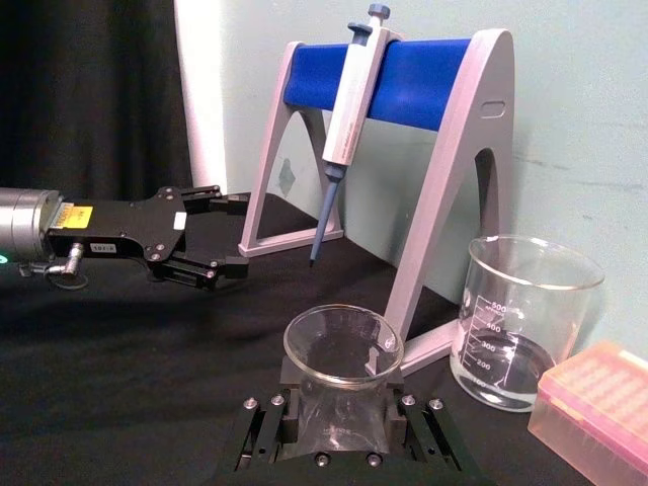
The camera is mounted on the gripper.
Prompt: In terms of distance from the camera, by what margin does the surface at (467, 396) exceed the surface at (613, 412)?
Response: approx. 0.076 m

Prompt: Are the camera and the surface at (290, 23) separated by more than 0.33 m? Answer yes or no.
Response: yes

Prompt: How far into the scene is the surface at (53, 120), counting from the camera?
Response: approx. 0.848 m

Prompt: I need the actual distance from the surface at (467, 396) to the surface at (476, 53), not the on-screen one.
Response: approx. 0.265 m

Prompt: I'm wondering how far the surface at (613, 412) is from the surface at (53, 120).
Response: approx. 1.036 m

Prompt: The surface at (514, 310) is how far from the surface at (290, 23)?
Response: approx. 0.586 m

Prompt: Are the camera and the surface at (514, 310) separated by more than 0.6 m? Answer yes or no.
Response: no

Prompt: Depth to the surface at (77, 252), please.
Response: approx. 0.294 m

